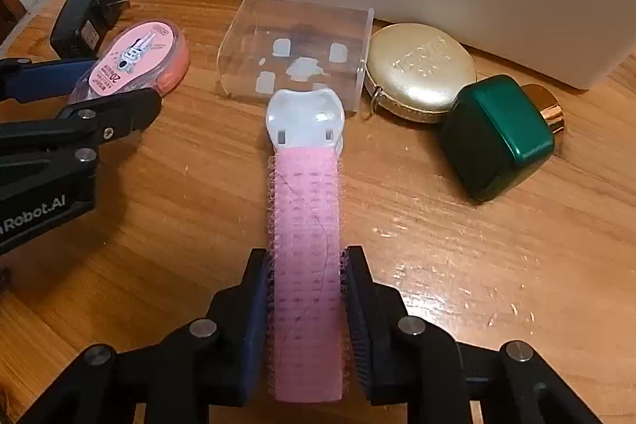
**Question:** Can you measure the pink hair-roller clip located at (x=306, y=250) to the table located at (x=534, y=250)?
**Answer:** around 88 millimeters

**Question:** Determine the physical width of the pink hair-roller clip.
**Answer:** around 23 millimeters

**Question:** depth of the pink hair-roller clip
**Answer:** around 111 millimeters

